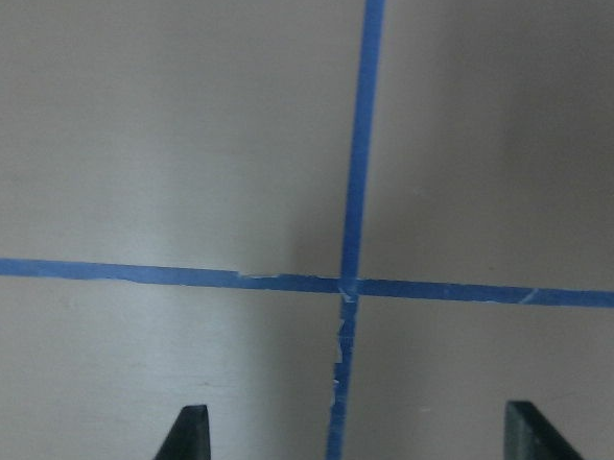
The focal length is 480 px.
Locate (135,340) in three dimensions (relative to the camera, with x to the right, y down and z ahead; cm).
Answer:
(-9.9, 6.4, 27.9)

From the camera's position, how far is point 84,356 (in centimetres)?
28.0

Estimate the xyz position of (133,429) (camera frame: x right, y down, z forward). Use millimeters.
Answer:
(-103, 119, 287)

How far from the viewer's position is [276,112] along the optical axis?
0.851 ft

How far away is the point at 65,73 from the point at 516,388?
31.0 cm

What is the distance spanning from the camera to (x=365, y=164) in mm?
264

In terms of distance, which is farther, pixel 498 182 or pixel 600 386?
pixel 600 386

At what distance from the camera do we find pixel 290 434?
0.289 meters

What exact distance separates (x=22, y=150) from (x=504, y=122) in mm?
260

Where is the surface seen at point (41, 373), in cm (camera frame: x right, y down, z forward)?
(-15.4, 8.4, 28.1)

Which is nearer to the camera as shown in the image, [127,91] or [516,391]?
[127,91]

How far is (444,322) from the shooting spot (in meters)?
0.279

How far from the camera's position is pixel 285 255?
0.891 feet

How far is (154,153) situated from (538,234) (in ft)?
0.716

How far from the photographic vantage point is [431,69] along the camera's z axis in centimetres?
25.7

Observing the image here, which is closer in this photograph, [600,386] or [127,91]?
[127,91]

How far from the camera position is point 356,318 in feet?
0.912

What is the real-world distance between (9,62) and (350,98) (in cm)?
17.8

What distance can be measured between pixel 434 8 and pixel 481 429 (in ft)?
0.800

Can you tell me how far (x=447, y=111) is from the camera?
26.0 centimetres

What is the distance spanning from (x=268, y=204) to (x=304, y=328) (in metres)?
0.074
